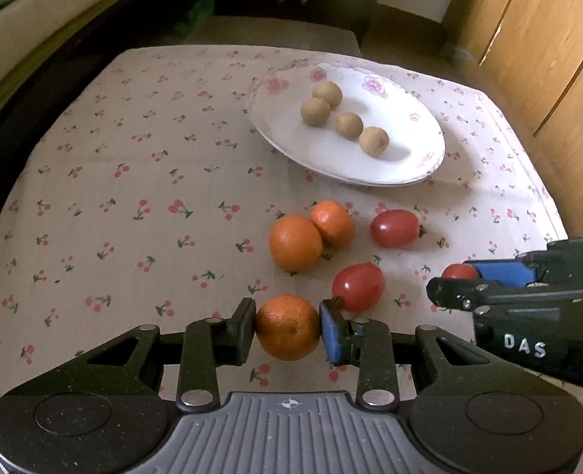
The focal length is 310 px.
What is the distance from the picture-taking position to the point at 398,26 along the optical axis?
3.635ft

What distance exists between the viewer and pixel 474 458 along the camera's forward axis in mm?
37

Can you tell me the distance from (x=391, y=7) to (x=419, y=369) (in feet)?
4.907

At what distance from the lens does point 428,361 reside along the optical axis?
75 millimetres

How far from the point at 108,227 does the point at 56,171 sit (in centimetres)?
8.9

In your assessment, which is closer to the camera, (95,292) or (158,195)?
(95,292)

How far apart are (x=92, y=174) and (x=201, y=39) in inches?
11.81

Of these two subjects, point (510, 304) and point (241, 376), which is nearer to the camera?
point (510, 304)

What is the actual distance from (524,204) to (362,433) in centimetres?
34.4

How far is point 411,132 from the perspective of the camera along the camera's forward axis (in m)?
0.280

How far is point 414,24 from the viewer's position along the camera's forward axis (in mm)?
1090

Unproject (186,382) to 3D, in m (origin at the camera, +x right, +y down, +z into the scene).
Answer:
(-0.025, 0.035, 0.065)

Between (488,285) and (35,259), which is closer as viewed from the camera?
(488,285)

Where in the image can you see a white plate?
(406, 163)

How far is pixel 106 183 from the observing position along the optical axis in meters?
0.213

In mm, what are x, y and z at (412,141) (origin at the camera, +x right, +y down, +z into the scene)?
(119, -94, 275)

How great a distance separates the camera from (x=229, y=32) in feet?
1.325

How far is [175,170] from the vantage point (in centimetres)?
23.0
